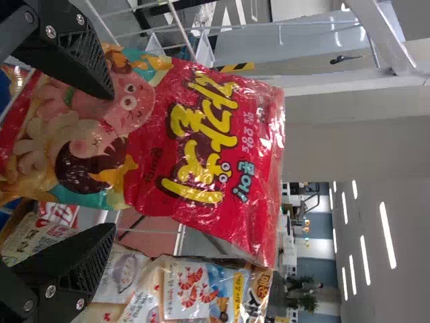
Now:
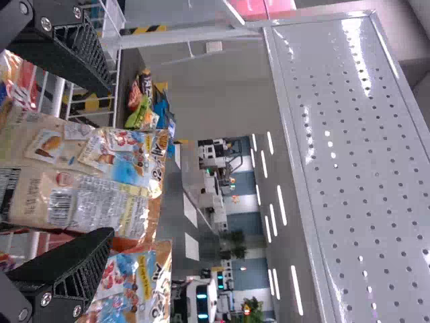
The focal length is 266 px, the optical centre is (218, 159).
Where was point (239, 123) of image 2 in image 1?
[326, 167]
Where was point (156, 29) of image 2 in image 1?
[244, 67]
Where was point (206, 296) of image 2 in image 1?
out of view
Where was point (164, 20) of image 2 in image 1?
[251, 56]
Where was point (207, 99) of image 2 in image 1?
[291, 139]
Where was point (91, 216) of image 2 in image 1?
out of view
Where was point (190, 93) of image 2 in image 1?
hidden
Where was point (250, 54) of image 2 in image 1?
[347, 92]
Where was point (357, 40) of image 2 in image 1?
out of view
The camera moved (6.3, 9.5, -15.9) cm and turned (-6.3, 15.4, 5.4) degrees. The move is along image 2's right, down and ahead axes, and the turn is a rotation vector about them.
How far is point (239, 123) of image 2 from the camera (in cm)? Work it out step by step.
Match in image 1: (326, 167)
Lens distortion: small
Without the rotation = (326, 167) rotated by (6.3, -15.4, -5.4) degrees = (248, 132)
Disparity in x = 248 − 239 = 9 px, too small to triangulate
Depth by eye ≈ 230.0 cm
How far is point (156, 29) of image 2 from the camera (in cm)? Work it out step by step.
Match in image 1: (244, 67)
Lens distortion: small
Without the rotation = (244, 67) rotated by (6.3, -15.4, -5.4) degrees = (161, 32)
Disparity in x = 161 − 156 = 5 px, too small to triangulate
Depth by eye ≈ 213.7 cm
